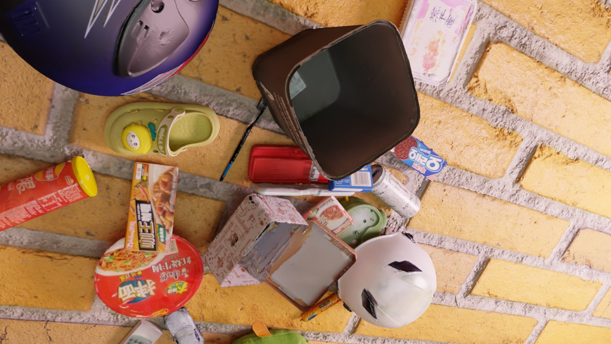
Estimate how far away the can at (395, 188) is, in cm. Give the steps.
Endpoints: (371, 167), (418, 210)
Actual size ≈ 14.2 cm
Size in the image = √((418 − 371)² + (210 − 167)²) = 64 px
Focal length ≈ 440 px
Depth = focal length × actual size ÷ size in the image = 440 × 14.2 ÷ 64 = 97.6 cm
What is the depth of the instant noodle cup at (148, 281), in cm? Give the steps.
Endpoints: (94, 275), (203, 275)
Actual size ≈ 20.8 cm
Size in the image = 203 − 94 = 109 px
Depth = focal length × actual size ÷ size in the image = 440 × 20.8 ÷ 109 = 84.0 cm
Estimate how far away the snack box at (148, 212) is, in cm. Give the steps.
Endpoints: (157, 164), (147, 251)
Actual size ≈ 15.4 cm
Size in the image = √((157 − 147)² + (251 − 164)²) = 88 px
Depth = focal length × actual size ÷ size in the image = 440 × 15.4 ÷ 88 = 77.0 cm
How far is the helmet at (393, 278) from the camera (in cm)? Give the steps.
Endpoints: (337, 280), (436, 280)
Actual size ≈ 22.2 cm
Size in the image = 436 − 337 = 99 px
Depth = focal length × actual size ÷ size in the image = 440 × 22.2 ÷ 99 = 98.7 cm
